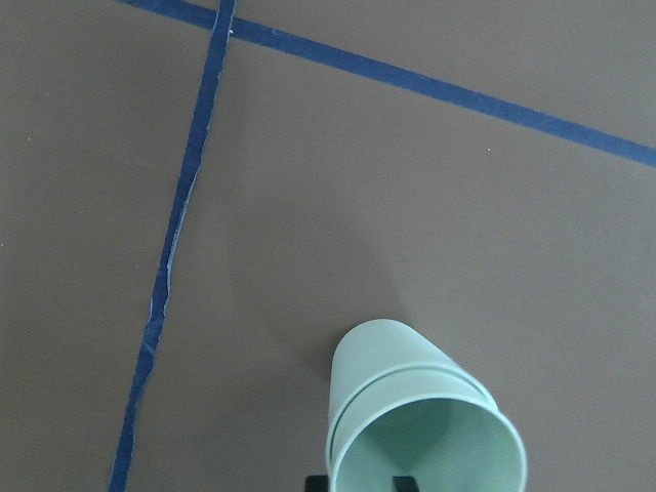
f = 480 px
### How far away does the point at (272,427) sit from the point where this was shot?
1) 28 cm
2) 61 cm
1

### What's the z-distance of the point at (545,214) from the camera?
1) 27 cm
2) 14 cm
1

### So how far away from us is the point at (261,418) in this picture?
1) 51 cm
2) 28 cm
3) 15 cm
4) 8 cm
2

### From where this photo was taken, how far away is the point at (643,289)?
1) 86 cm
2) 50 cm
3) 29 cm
3

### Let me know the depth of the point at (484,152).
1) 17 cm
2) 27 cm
2

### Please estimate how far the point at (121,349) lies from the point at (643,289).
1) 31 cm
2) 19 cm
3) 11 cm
1

